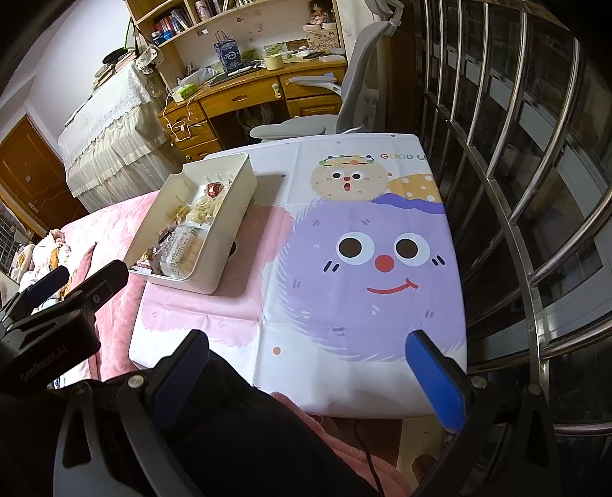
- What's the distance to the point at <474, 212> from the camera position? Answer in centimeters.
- 43.6 cm.
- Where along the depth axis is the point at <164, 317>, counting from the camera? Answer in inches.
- 16.4 in.
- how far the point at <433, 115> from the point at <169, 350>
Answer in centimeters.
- 96.0 cm.
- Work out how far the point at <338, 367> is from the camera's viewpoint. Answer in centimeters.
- 31.7 cm.
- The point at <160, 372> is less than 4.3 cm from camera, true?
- No.
